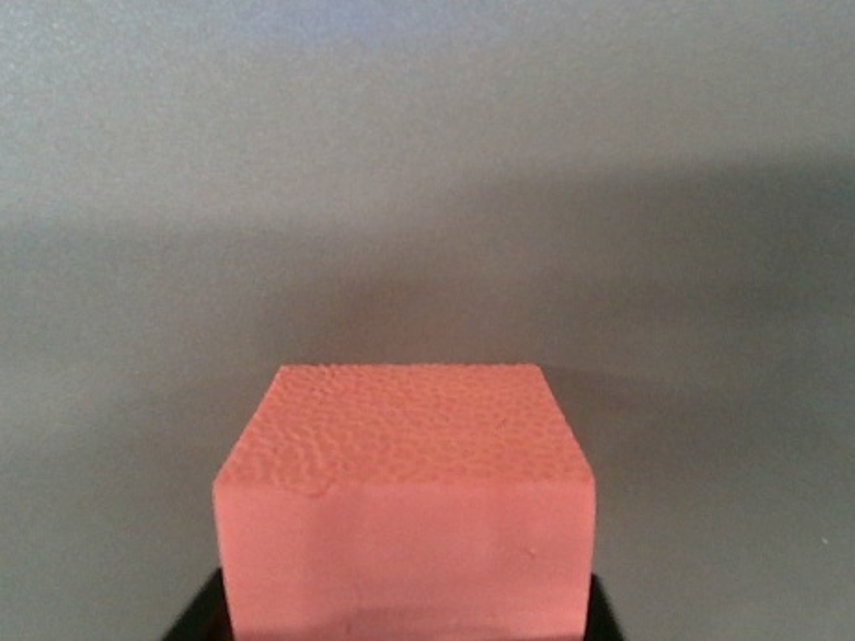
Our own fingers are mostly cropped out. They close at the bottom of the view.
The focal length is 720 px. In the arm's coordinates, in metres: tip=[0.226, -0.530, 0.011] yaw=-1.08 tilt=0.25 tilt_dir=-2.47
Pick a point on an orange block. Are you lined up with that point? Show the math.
Orange block: at (406, 547)
Going straight down, the gripper lands at: (406, 623)
Error right in the picture ≈ 0.002 m
Error up in the picture ≈ 0.046 m
Picture right, in the arm's axes = (cos(yaw), sin(yaw)) = (cos(-1.08), sin(-1.08)) = (0.471, -0.882)
Picture up, in the arm's axes = (-sin(yaw), cos(yaw)) = (0.882, 0.471)
Move = error right × picture right + error up × picture up = 0.002 × (0.471, -0.882) + 0.046 × (0.882, 0.471) = (0.042, 0.020) m
New position = tip + move = (0.226, -0.530) + (0.042, 0.020) = (0.268, -0.510) m
Distance to move = √(0.042² + 0.020²) = 0.047 m
Lined up (within 0.02 m)? 0.047 ≥ 0.02, so no
